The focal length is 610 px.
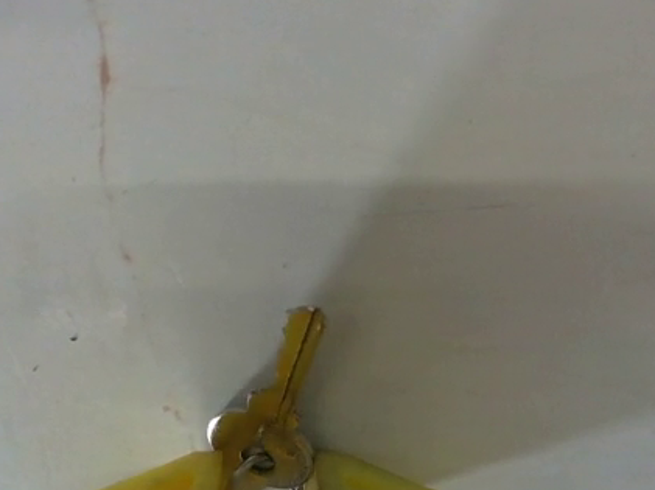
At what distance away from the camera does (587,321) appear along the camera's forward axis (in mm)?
82

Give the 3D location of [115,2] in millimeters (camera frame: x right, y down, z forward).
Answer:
(-24, -27, 67)

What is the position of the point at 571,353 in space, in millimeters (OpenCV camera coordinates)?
(32, 14, 83)

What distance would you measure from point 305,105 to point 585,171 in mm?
34

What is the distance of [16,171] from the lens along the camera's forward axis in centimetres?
7.4

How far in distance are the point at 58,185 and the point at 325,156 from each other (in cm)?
3.4

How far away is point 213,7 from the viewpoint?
6.8 cm

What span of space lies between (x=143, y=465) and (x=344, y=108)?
0.197 ft

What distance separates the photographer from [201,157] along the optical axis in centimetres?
7.4

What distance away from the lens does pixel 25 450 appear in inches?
3.47

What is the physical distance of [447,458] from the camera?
89 mm

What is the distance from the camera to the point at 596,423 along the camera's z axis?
0.286 feet

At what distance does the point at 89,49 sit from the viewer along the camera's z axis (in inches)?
2.72

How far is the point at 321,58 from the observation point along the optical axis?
7.0 centimetres

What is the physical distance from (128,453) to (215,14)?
6.3 centimetres

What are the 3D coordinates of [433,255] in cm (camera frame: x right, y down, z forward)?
(1.3, 0.1, 7.8)
